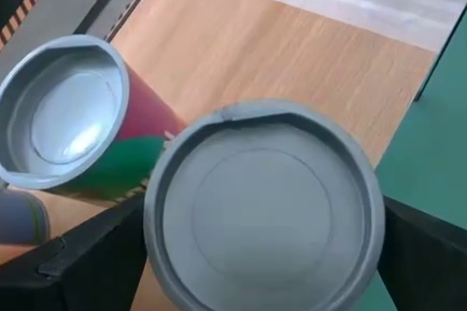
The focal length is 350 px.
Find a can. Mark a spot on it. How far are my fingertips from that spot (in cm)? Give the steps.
Where the fingertips would meet: pixel (259, 207), depth ≈ 11.0 cm
Can: pixel (81, 126), depth ≈ 13.7 cm
Ahead = object depth − fingertip depth = 13.7 − 11.0 = 2.7 cm
Right of the fingertips ≈ -6.7 cm
Down from the fingertips ≈ -2.7 cm
Distance = √(ahead² + right² + down²) = √(2.7² + (-6.7)² + (-2.7)²) = 7.7 cm
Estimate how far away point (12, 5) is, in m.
1.857
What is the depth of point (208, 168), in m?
0.103
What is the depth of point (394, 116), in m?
0.179
